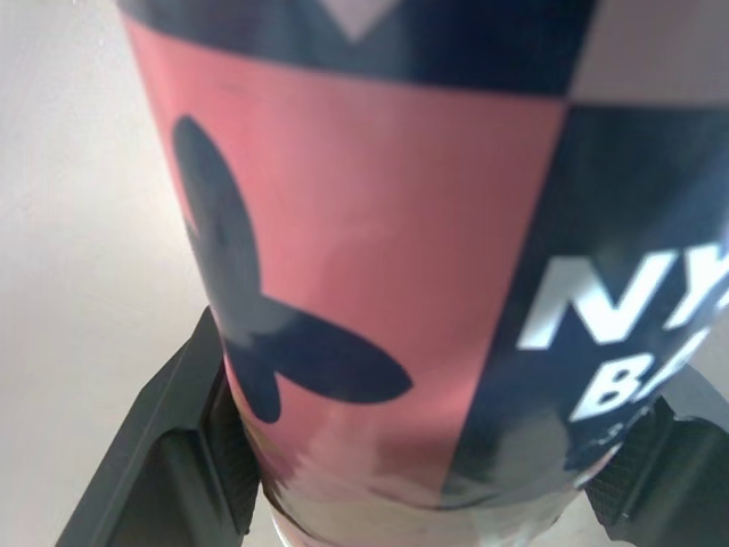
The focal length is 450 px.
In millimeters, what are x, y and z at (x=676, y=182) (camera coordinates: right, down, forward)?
(26, -7, 37)

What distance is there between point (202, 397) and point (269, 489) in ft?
0.067

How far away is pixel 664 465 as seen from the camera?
61 mm

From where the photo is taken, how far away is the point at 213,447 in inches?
2.38

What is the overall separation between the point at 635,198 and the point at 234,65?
0.035m

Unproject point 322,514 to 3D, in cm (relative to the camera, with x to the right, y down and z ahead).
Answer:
(-0.6, 3.4, 6.3)

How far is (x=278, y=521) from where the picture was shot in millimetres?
79

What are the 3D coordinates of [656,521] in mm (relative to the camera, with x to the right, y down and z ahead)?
(42, 36, 63)

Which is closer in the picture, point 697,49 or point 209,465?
point 697,49

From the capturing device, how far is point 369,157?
0.036 meters

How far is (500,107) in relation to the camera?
0.033 metres

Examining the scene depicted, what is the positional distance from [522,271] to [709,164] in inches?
0.69

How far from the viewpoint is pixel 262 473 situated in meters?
0.069

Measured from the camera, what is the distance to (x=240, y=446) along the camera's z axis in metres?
0.066

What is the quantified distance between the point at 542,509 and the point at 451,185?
0.054 m

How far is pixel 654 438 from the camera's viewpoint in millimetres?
61

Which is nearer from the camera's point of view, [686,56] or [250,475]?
[686,56]

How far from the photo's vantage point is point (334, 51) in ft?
0.109

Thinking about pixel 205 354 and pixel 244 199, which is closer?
pixel 244 199
